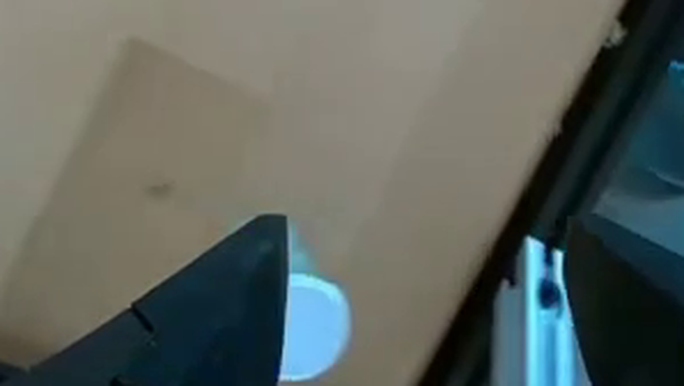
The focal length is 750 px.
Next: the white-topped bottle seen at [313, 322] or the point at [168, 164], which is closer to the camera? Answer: white-topped bottle seen at [313, 322]
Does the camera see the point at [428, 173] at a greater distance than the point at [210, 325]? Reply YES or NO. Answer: YES
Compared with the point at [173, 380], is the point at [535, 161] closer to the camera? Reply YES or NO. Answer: NO
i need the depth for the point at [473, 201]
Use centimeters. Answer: 26.8
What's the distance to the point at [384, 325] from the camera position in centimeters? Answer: 27.2
